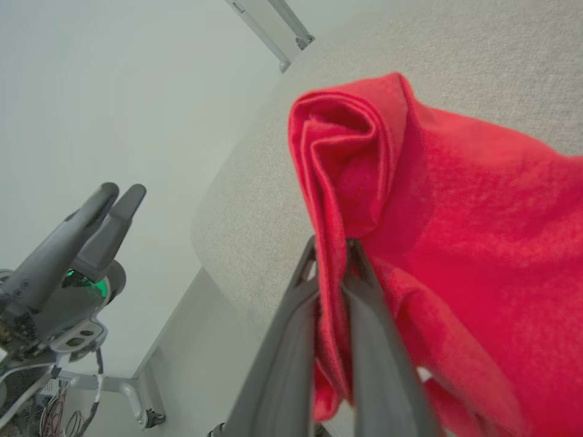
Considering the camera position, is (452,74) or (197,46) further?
(197,46)

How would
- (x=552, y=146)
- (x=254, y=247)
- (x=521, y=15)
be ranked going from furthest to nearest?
(x=254, y=247) > (x=521, y=15) > (x=552, y=146)

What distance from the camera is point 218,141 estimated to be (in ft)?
2.643

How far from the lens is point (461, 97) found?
0.603 feet

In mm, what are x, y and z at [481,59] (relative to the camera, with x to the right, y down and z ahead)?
(127, -106, 184)

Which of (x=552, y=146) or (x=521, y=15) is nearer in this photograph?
(x=552, y=146)

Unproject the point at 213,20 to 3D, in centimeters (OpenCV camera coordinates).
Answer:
(-19.2, -49.2, 75.0)

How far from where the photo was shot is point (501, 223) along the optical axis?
11.9cm

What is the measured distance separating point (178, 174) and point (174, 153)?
0.054 meters

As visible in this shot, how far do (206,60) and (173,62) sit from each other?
0.078 metres

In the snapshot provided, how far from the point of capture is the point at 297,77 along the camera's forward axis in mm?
402

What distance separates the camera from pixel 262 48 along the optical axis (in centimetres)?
82.4

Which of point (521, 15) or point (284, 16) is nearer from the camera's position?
point (521, 15)

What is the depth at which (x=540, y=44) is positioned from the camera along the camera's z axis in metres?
0.157

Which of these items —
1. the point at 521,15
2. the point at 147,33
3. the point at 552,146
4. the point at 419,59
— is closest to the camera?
the point at 552,146

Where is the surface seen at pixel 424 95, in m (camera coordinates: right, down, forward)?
(0.098, -0.091, 0.209)

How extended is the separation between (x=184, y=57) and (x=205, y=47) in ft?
0.200

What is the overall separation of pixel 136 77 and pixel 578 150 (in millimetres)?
803

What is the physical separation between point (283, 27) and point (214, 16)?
205 millimetres

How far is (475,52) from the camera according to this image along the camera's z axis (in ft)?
0.624

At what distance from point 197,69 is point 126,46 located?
0.154m

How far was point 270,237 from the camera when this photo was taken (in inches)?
11.31

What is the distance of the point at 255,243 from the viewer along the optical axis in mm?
302
